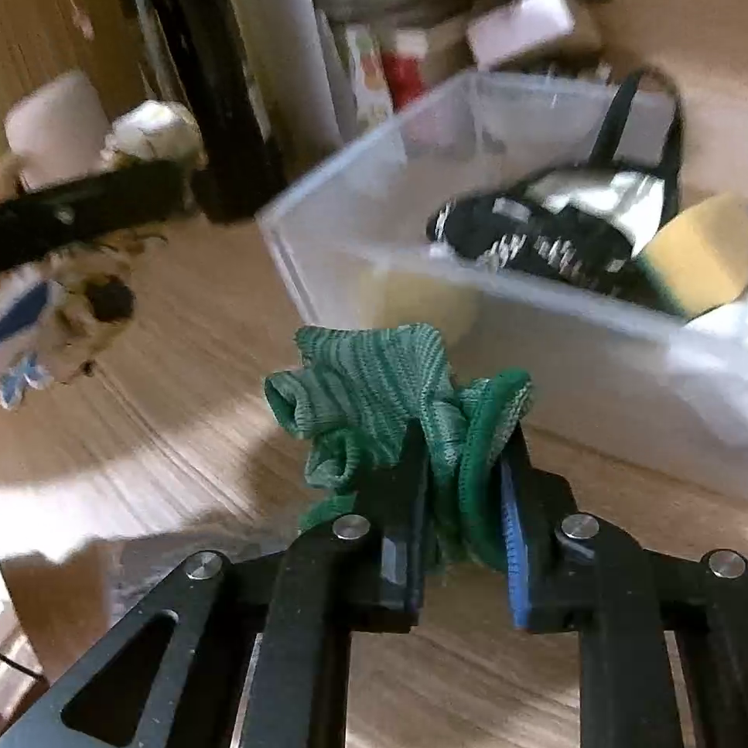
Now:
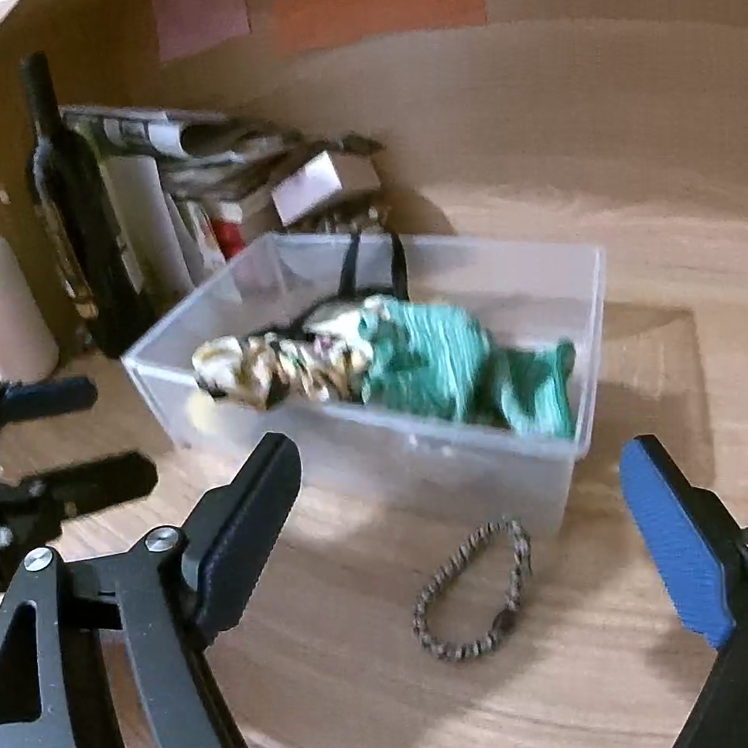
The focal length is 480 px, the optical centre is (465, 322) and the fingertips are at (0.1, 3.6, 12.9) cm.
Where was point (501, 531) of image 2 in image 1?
out of view
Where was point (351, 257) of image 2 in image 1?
[619, 116]
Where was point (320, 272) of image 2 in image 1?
[526, 134]
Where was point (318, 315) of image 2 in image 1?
[544, 186]
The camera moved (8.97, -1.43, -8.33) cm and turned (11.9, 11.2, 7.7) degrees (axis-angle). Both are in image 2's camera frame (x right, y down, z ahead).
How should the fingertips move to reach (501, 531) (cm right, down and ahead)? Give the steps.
In image 1: out of view, so can't triangulate
Estimated depth ≈ 20.2 cm
Right of the camera ≈ 1.7 cm
Down from the camera ≈ 9.5 cm
Offset = (right, down, depth) - fingertips = (1.7, 9.5, 20.2) - (0.1, 3.6, 12.9) = (1.6, 5.9, 7.3) cm
If I closed now, would that point be between the fingertips? no
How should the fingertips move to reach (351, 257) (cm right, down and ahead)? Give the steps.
In image 1: (619, 116)
Lens distortion: too large to triangulate
Estimated depth ≈ 29.3 cm
Right of the camera = (x - centre x) * depth / focal length = (351 - 465) * 29.3 / 480 = -7.0 cm
Down from the camera = (y - centre y) * depth / focal length = (257 - 322) * 29.3 / 480 = -4.0 cm
Offset = (right, down, depth) - fingertips = (-7.0, -4.0, 29.3) - (0.1, 3.6, 12.9) = (-7.1, -7.6, 16.4) cm
If I closed now, would that point be between the fingertips? no
